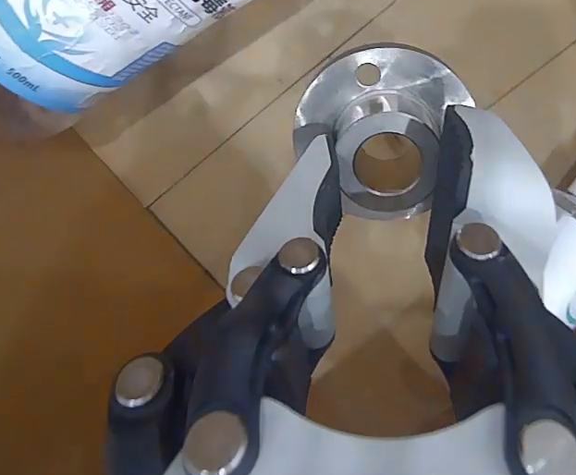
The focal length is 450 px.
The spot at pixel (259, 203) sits 21.2 centimeters from the camera.
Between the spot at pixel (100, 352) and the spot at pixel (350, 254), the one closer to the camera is the spot at pixel (100, 352).
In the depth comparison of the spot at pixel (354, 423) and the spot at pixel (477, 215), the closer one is the spot at pixel (477, 215).
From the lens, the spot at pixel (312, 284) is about 8.9 centimeters away.
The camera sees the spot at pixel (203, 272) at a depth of 22.7 centimeters.
